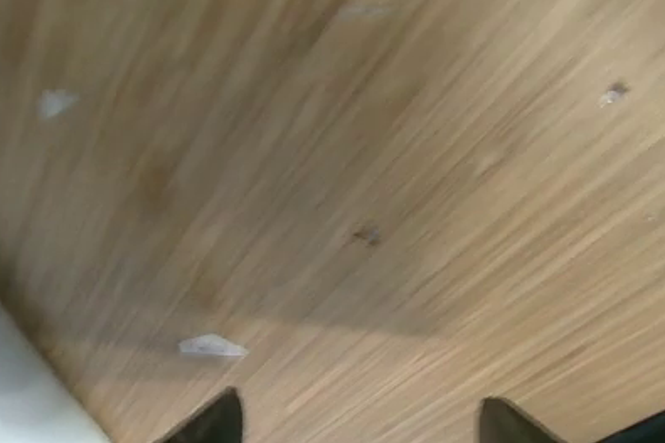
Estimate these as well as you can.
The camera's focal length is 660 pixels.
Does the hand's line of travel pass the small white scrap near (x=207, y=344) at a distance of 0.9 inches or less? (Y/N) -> N.
